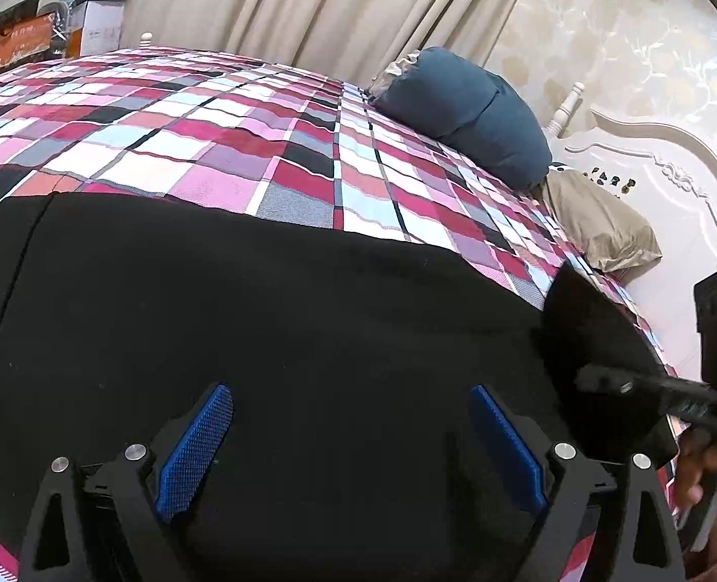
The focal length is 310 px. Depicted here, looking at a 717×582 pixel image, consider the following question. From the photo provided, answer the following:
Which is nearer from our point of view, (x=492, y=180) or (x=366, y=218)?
(x=366, y=218)

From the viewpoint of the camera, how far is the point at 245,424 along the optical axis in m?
0.107

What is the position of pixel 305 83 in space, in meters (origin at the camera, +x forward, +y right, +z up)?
(0.698, -0.138, 0.561)

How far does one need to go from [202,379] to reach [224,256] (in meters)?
0.070

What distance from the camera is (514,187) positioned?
2.539 ft

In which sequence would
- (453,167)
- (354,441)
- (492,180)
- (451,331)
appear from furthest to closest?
(492,180) > (453,167) > (451,331) > (354,441)

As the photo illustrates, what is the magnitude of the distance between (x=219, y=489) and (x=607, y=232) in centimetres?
92.9

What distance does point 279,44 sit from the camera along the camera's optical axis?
105.6 centimetres

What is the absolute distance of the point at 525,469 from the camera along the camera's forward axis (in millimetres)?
66

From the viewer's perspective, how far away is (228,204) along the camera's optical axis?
19.9cm

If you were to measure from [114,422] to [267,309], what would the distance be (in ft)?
0.297

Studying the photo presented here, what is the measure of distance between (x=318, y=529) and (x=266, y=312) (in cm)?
10.1

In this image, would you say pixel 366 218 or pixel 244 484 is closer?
pixel 244 484

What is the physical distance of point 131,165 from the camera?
0.612 feet

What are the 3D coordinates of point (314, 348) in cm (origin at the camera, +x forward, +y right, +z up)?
(14.6, -2.1, -2.7)

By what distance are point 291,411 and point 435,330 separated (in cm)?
10.0

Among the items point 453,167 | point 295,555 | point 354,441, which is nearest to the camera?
point 295,555

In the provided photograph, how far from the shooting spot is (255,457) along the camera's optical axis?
10.0 cm

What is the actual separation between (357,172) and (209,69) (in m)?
0.558

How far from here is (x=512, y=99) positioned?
0.672m

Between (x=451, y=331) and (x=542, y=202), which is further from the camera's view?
(x=542, y=202)

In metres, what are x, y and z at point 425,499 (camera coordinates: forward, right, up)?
(0.108, 0.029, -0.088)

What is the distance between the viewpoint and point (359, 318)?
0.170 m
